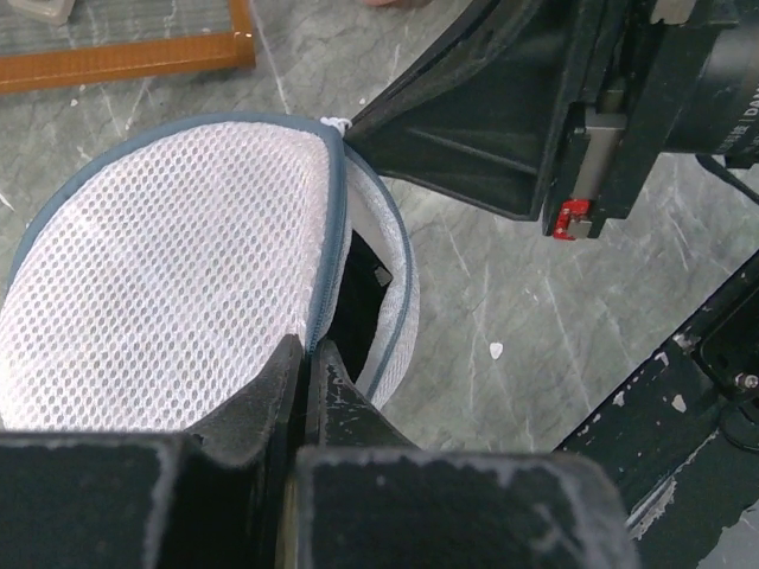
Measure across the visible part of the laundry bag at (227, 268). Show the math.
Physical span ≈ 14.9 cm
Opposite edges: (7, 293), (409, 248)
Apparent span = sqrt((409 - 7)^2 + (293 - 248)^2) = 405 px
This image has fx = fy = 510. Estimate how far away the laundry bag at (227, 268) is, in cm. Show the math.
Depth = focal length * physical span / apparent span = 510 * 14.9 / 405 = 18.8 cm
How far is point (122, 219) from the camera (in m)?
0.19
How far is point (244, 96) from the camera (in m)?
0.32
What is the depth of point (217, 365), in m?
0.16
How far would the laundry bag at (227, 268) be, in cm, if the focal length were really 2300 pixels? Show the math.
Depth = focal length * physical span / apparent span = 2300 * 14.9 / 405 = 84.6 cm
